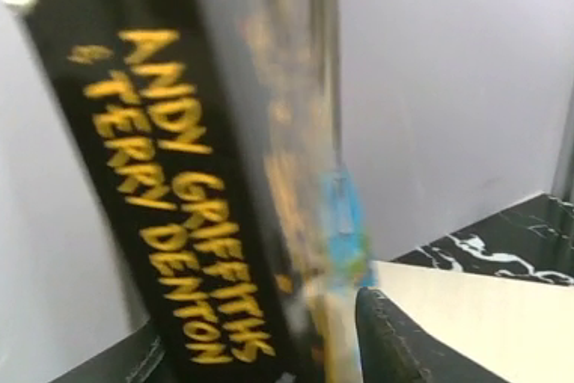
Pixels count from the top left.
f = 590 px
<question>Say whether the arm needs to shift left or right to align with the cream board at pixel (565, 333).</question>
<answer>The answer is right.</answer>
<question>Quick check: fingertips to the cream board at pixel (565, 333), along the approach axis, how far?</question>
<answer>Around 6.7 cm to go.</answer>
